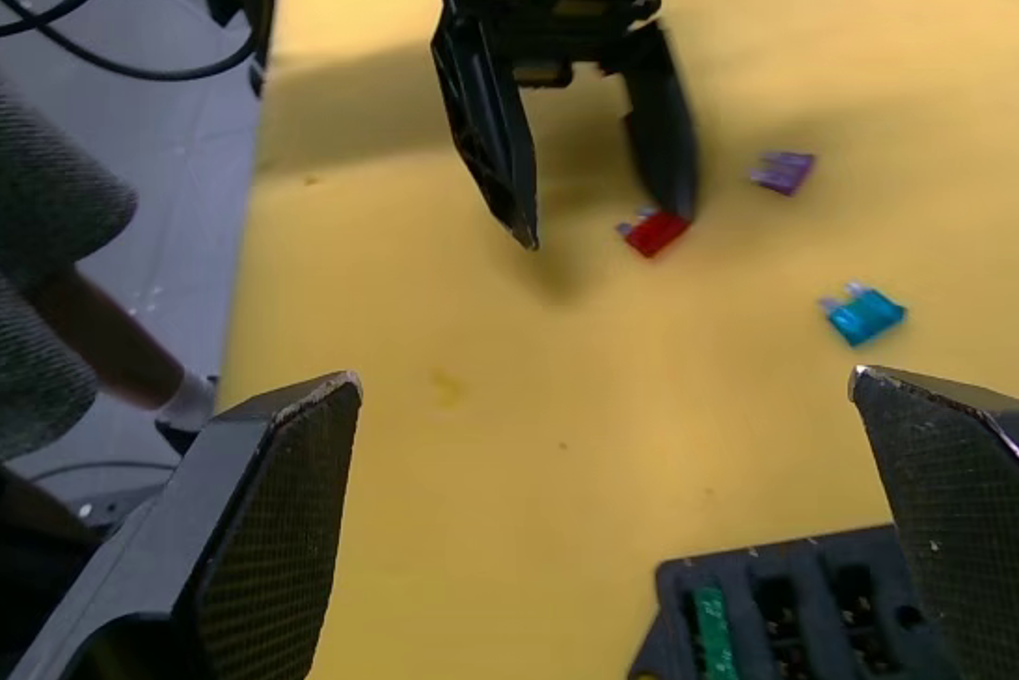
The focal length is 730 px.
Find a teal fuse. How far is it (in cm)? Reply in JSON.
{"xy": [867, 315], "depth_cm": 20.1}
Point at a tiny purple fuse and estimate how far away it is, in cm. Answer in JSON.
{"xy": [785, 172], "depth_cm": 23.9}
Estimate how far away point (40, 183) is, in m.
0.637
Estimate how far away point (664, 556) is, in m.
0.176
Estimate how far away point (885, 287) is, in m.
0.211
